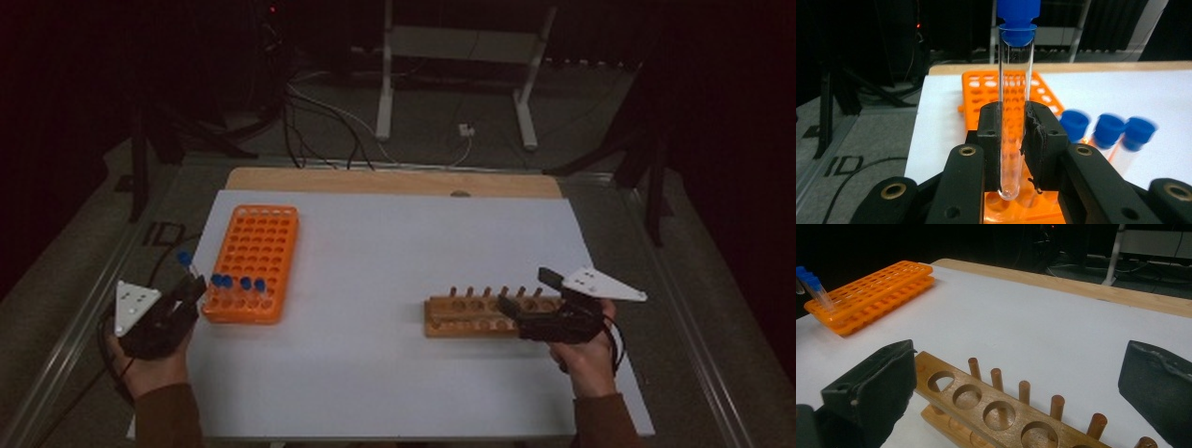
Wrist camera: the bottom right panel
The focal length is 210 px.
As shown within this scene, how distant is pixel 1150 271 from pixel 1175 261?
0.199 m

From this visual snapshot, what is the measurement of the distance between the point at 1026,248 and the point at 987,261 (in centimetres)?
32.3

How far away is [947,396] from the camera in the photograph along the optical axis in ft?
0.536

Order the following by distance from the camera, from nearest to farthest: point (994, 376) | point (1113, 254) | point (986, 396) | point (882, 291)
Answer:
point (986, 396) < point (994, 376) < point (882, 291) < point (1113, 254)

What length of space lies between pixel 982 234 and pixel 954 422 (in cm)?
159.9

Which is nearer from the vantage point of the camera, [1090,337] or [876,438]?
[876,438]

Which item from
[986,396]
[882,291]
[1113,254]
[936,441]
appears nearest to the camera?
[986,396]

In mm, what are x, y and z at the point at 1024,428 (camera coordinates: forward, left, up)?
(138, -20, -61)

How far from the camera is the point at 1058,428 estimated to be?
0.134 meters

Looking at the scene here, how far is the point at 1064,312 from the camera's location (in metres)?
0.372

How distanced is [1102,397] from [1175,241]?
1623 millimetres

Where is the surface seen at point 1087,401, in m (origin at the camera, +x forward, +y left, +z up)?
(0.236, -0.106, -0.075)

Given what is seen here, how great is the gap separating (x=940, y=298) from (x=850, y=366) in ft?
0.718

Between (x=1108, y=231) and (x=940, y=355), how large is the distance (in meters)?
1.992

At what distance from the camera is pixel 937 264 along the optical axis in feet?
2.273

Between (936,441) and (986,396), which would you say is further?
(936,441)

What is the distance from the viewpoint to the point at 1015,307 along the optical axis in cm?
40.0

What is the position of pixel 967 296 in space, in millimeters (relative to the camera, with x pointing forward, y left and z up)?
(459, 58, 86)

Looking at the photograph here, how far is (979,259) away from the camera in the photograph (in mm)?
1711

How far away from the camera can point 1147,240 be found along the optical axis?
1.374 meters

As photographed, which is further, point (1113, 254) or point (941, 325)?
point (1113, 254)

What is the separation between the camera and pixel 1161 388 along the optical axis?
2.67 inches

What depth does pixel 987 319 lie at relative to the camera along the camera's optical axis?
15.06 inches
